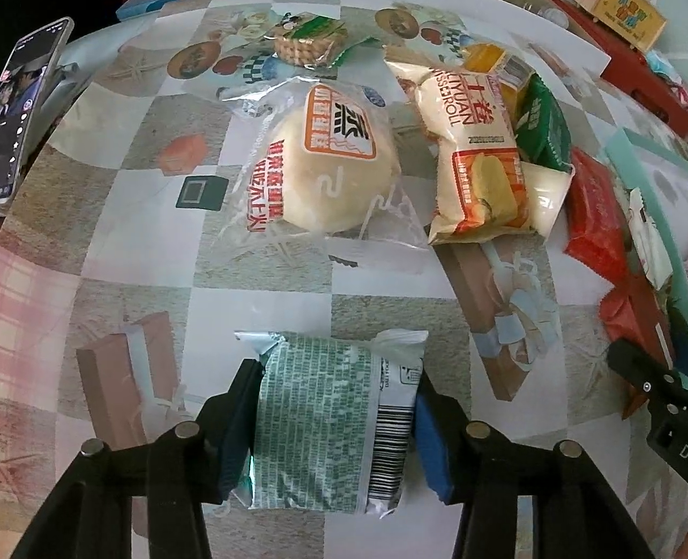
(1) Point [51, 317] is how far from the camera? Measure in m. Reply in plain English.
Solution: Relative to the camera, point [51, 317] sits at a depth of 0.109m.
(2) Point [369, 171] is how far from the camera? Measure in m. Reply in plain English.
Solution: Relative to the camera, point [369, 171] sits at a depth of 0.109m.
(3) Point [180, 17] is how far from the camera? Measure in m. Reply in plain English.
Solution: Relative to the camera, point [180, 17] sits at a depth of 0.205m.
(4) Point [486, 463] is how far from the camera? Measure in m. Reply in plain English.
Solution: Relative to the camera, point [486, 463] sits at a depth of 0.062m.
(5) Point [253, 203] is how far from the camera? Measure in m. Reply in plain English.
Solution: Relative to the camera, point [253, 203] sits at a depth of 0.103m.
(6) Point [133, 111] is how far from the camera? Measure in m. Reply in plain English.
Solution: Relative to the camera, point [133, 111] sits at a depth of 0.163m.
